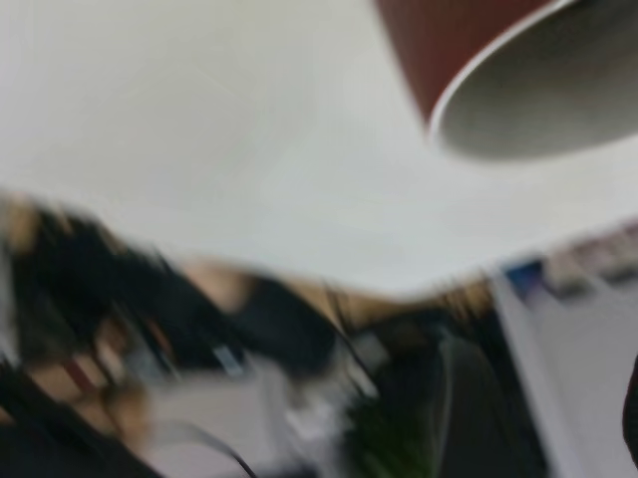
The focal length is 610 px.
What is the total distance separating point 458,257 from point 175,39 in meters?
0.369

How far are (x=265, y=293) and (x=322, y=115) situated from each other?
84.9 cm

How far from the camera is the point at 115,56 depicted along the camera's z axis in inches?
10.00

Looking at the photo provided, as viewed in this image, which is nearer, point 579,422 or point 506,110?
point 506,110

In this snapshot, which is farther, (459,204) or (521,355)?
(521,355)

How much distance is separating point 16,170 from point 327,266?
0.255 m

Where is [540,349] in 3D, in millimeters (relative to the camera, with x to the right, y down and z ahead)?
(500, 240, 1431)

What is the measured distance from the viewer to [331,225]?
43.4cm

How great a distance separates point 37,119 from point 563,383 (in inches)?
52.76

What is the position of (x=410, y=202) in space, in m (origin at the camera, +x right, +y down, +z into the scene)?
(0.058, -0.030, 0.422)

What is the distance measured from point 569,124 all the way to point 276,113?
0.540 feet

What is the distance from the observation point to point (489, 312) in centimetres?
305.3

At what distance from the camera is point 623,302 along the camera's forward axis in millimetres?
1327

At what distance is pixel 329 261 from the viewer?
49.9cm

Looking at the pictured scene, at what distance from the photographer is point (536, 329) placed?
1.443 meters

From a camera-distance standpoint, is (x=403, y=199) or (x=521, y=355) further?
(x=521, y=355)

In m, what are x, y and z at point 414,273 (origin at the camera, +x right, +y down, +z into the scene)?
(0.084, 0.026, 0.577)

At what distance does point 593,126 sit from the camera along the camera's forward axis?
0.169m

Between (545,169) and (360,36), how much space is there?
0.204 meters

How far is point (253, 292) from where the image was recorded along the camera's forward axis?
111.5 cm

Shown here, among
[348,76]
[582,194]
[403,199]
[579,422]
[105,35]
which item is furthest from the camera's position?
[579,422]

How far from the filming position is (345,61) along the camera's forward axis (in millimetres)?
276

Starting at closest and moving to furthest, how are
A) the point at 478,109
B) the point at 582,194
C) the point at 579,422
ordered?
the point at 478,109 < the point at 582,194 < the point at 579,422
